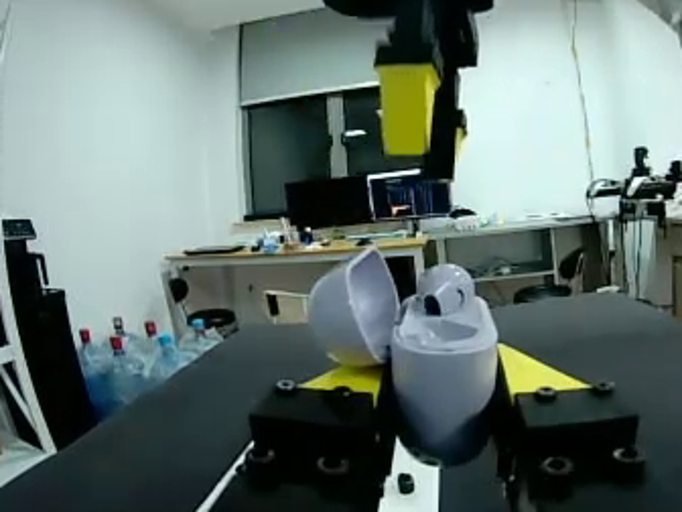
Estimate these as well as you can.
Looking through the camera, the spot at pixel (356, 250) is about 228 cm away.
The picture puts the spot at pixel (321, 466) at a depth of 8 cm.
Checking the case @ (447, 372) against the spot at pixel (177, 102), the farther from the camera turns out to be the spot at pixel (177, 102).
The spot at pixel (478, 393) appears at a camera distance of 10 cm.
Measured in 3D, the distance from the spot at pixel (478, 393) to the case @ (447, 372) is 1 cm.
